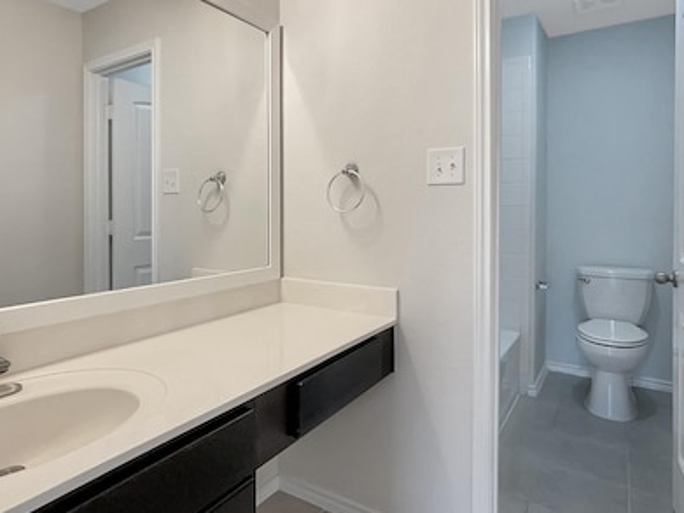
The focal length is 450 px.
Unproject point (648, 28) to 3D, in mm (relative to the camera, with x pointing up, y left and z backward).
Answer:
(1496, -1979, -2880)

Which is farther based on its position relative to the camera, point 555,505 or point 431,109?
point 555,505

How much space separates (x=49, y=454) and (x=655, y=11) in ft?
12.0

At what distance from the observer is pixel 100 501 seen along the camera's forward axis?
700 millimetres

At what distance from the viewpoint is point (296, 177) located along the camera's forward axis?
1.81m

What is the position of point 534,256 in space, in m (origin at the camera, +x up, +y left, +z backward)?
(0.02, -1.21, -2.93)

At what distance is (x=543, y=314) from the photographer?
3.29 meters

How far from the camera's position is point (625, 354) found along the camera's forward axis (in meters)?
2.56

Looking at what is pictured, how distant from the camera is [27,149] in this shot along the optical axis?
3.62 ft

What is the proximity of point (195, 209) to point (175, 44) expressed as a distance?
57cm

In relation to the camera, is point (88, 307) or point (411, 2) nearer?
point (88, 307)

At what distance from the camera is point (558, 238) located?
10.9ft

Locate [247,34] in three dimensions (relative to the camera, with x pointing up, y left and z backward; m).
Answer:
(0.88, 0.38, -1.66)

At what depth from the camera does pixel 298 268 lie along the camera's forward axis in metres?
1.85

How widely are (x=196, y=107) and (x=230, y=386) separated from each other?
1.04 m

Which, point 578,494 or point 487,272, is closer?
point 487,272

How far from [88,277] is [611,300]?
3.04 m

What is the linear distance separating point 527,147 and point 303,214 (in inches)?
69.6

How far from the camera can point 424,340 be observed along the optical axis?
1.59 metres

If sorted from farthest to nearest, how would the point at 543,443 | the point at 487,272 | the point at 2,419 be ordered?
the point at 543,443 → the point at 487,272 → the point at 2,419

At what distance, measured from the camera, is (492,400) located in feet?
4.96

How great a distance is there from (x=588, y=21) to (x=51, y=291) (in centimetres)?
337

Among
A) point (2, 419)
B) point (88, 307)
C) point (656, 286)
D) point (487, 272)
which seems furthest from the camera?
point (656, 286)
